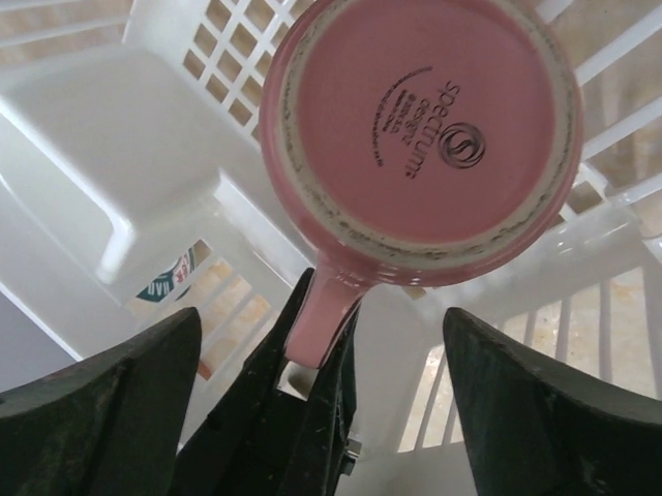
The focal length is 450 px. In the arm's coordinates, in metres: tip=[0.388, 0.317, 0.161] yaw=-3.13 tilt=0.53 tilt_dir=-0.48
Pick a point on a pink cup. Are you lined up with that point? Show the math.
Pink cup: pixel (420, 107)
Going straight down, the gripper lands at: (322, 312)
Offset right in the picture ≈ 0.021 m
Offset up in the picture ≈ 0.068 m
Picture right, in the arm's axes = (cos(yaw), sin(yaw)) = (cos(-3.13), sin(-3.13)) = (-1.000, -0.012)
Picture up, in the arm's axes = (-sin(yaw), cos(yaw)) = (0.012, -1.000)
Move = offset right × picture right + offset up × picture up = 0.021 × (-1.000, -0.012) + 0.068 × (0.012, -1.000) = (-0.020, -0.068) m
New position = tip + move = (0.388, 0.317) + (-0.020, -0.068) = (0.368, 0.249) m
Distance to move = √((-0.020)² + (-0.068)²) = 0.071 m
Lined up (within 0.02 m)? 0.071 ≥ 0.02, so no
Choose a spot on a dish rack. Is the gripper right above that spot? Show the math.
Dish rack: pixel (80, 167)
Going straight down, the gripper lands at: (322, 312)
Offset right in the picture ≈ -0.162 m
Offset up in the picture ≈ 0.003 m
Picture right, in the arm's axes = (cos(yaw), sin(yaw)) = (cos(-3.13), sin(-3.13)) = (-1.000, -0.012)
Picture up, in the arm's axes = (-sin(yaw), cos(yaw)) = (0.012, -1.000)
Move = offset right × picture right + offset up × picture up = -0.162 × (-1.000, -0.012) + 0.003 × (0.012, -1.000) = (0.162, -0.001) m
New position = tip + move = (0.388, 0.317) + (0.162, -0.001) = (0.550, 0.316) m
Distance to move = √(0.162² + (-0.001)²) = 0.162 m
Lined up (within 0.02 m)? 0.162 ≥ 0.02, so no
